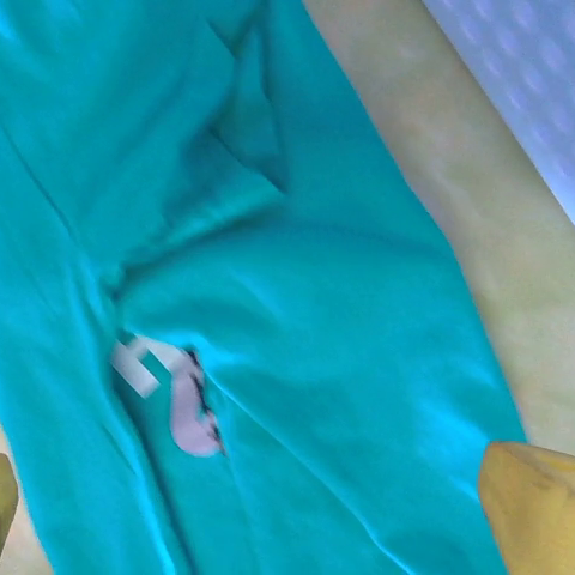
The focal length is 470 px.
What's the approach distance from the fingertips to the teal t-shirt near 355,359?
0.088m

teleop check: sideways distance from claw to the teal t-shirt near 355,359?
right: 0.045m

